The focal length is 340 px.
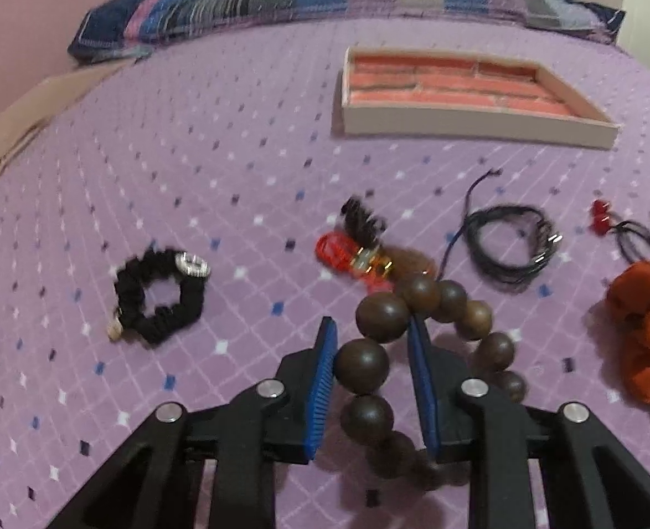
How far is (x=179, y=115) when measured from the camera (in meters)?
0.42

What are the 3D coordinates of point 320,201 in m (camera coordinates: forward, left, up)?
(0.254, 0.004, 0.047)

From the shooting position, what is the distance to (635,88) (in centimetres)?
45.0

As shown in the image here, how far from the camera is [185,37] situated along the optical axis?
918mm

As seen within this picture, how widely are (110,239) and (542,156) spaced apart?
41.2 centimetres

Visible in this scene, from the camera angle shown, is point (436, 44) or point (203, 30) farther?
point (203, 30)

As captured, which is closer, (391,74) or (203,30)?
(391,74)

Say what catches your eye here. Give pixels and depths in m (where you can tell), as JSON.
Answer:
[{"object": "red-cord pendant", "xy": [364, 254]}, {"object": "black cord bracelet", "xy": [514, 240]}, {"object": "brown wooden bead bracelet", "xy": [381, 318]}, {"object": "black scrunchie", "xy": [159, 295], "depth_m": 0.203}]

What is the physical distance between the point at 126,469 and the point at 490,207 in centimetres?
24.2

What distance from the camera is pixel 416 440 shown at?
136 mm

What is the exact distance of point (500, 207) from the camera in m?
0.21

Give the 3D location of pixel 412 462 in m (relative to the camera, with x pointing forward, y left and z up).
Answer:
(0.127, -0.035, -0.087)

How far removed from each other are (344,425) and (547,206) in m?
0.23

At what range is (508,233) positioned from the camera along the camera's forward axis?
0.21 meters

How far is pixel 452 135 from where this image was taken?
30.9 cm

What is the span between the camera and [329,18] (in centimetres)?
87.3

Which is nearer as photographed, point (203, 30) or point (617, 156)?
point (617, 156)

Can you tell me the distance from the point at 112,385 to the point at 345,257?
0.536 ft
